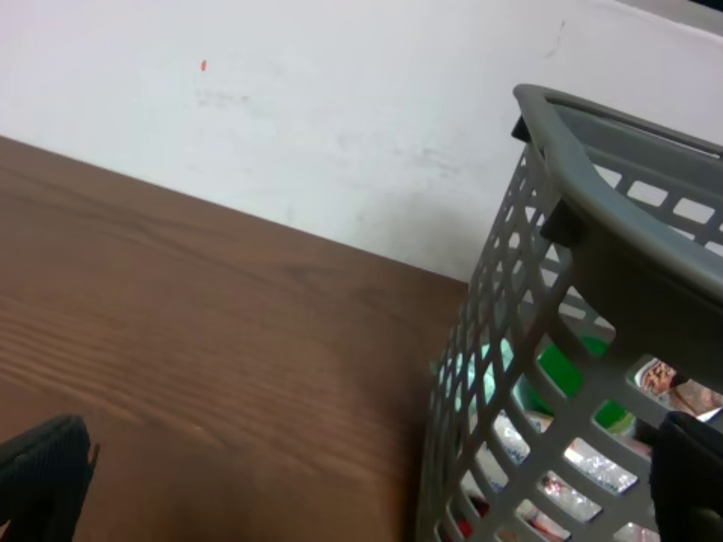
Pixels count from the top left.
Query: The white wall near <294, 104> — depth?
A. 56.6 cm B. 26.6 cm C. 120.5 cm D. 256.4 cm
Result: A
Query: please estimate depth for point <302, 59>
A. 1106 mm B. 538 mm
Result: B
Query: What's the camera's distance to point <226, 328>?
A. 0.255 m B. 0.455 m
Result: B
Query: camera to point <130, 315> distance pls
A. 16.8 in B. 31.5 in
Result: A
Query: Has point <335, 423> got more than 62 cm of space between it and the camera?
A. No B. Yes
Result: A
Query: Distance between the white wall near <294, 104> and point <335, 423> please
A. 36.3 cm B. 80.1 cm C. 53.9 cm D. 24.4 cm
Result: A
